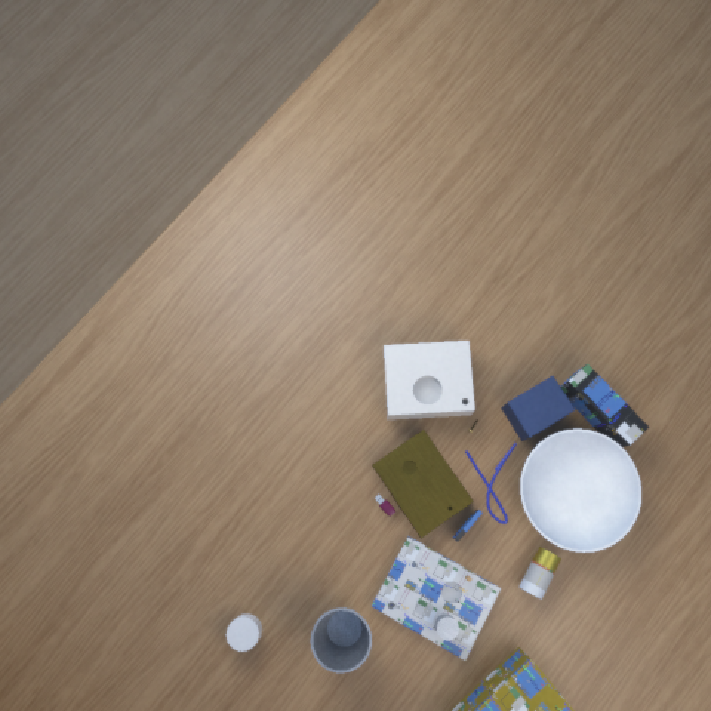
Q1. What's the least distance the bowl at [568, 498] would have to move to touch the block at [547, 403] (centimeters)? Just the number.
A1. 1.2

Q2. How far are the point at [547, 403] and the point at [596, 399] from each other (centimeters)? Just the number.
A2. 6.5

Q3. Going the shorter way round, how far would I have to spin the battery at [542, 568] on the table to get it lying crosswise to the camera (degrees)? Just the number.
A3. 60

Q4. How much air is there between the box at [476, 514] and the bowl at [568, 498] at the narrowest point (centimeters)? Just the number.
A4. 5.5

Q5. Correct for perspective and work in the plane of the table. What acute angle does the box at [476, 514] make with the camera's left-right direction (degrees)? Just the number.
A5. 47

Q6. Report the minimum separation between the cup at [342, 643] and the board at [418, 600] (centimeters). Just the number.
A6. 1.9

